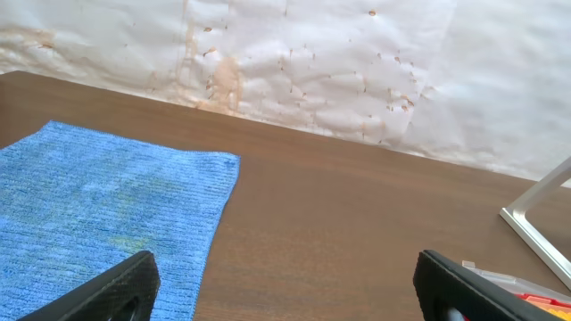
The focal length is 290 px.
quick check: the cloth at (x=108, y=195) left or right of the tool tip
left
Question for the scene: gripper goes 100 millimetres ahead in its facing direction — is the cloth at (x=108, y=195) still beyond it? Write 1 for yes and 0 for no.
1
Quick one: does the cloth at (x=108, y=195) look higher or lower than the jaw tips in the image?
higher
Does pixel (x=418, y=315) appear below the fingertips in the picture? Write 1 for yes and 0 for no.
1
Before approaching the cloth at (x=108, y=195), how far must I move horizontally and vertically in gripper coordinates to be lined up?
214 millimetres left; 111 millimetres down
